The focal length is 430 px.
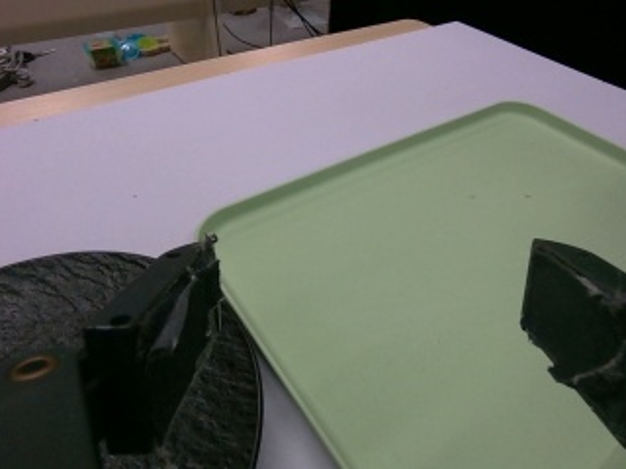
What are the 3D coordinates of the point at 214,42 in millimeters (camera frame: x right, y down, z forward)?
(-394, -773, 1725)

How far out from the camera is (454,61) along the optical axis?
0.54 metres

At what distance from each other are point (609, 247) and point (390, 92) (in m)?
0.28

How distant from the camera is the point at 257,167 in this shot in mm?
371

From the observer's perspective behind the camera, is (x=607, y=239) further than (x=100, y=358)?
Yes

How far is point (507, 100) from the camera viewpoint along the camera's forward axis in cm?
43.6

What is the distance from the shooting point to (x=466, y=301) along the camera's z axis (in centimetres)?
26.6

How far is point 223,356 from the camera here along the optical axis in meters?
0.23

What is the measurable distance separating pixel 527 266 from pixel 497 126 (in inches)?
7.61

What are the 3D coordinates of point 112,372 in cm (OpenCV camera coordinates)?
(-3.1, 2.1, 6.8)

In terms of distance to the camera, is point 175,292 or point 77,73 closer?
point 175,292

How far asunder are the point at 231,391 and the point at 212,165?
214 mm

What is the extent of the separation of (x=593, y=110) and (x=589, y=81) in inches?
3.47

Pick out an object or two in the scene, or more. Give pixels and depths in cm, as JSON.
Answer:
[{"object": "plate", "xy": [10, 301], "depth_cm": 25.1}, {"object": "tray", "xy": [433, 264], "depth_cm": 28.8}]

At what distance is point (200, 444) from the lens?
20.0 cm

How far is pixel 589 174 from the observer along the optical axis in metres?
0.36

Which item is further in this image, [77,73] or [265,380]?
[77,73]

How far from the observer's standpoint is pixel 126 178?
356mm
